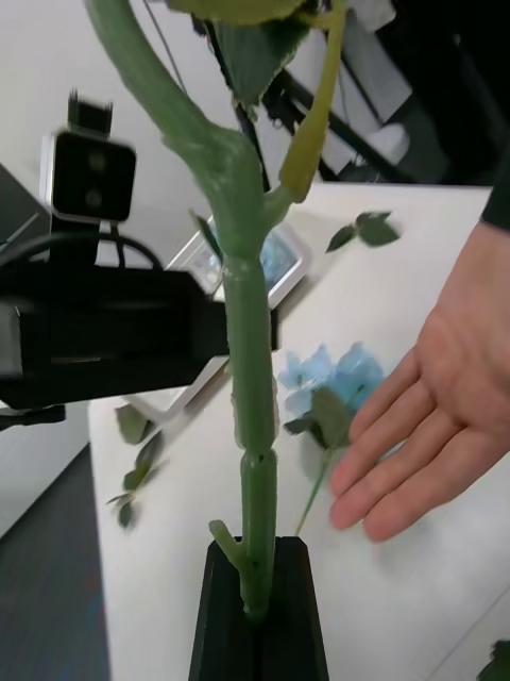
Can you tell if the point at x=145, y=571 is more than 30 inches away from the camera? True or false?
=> false
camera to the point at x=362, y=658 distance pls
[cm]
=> That's 31.1 centimetres.
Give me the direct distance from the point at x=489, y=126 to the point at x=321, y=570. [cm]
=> approx 176.1 centimetres
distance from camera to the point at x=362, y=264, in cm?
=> I'd say 60.2 centimetres.
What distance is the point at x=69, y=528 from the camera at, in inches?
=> Estimated at 93.0 inches.
